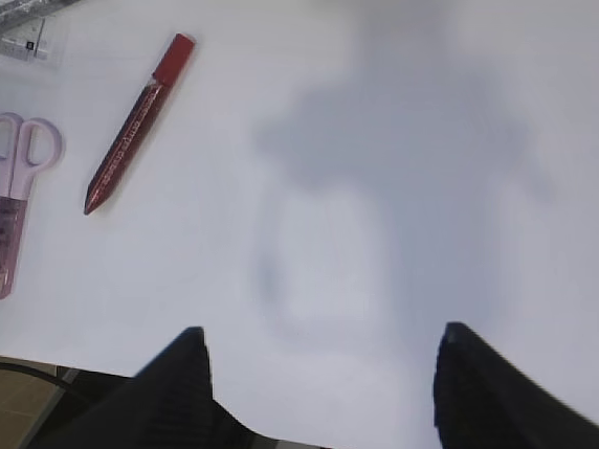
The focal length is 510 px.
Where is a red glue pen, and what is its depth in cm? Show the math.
Location: (135, 126)
Edges: (87, 213), (187, 37)
Size in pixels = sqrt((187 - 87)^2 + (213 - 37)^2) = 202 px
Real size ≈ 12.9 cm
Distance = focal length * real size / size in pixels = 510 * 12.9 / 202 = 32.6 cm
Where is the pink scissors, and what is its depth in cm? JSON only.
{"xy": [15, 200], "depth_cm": 34.1}
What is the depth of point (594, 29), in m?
0.316
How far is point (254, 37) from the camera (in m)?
0.331
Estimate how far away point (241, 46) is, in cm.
33.2
